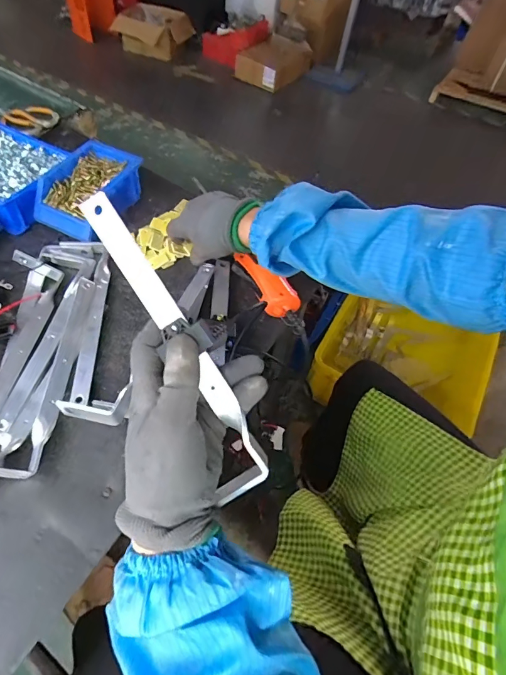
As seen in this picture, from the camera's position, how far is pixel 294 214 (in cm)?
39.7

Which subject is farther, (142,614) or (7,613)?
(7,613)

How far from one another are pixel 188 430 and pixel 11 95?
34.28 inches

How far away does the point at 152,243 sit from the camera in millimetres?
565

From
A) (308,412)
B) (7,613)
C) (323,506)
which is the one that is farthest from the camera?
(308,412)

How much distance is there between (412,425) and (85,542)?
496 mm

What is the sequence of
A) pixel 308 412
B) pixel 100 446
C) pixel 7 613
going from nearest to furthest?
pixel 7 613, pixel 100 446, pixel 308 412

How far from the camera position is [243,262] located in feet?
1.706

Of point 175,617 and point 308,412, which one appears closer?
point 175,617

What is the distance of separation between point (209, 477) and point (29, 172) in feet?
1.786

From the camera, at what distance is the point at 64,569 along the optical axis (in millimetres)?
357

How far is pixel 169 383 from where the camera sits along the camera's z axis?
0.877ft

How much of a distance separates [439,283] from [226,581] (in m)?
0.280

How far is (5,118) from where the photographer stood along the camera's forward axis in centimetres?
69.6

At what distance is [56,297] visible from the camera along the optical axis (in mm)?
501

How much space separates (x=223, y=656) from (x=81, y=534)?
0.189 meters

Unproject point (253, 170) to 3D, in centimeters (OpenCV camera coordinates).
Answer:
(0.0, -86.8, 195.7)

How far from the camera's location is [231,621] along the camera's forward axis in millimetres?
251

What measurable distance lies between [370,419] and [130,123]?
2.222 m

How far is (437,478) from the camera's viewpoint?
0.586 m

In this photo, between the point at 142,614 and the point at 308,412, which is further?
the point at 308,412

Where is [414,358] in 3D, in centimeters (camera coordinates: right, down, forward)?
(52.3, 5.9, 136.4)

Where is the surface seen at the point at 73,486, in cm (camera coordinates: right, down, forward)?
(-18.0, 14.6, 39.4)
